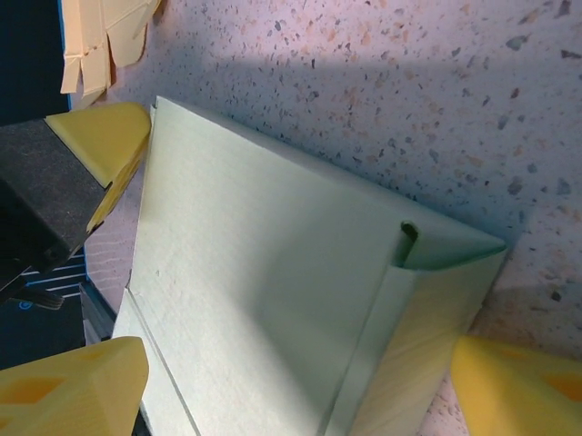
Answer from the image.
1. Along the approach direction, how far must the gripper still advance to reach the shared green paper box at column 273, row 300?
0.007 m.
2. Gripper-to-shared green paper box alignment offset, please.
0.006 m left, then 0.012 m up.
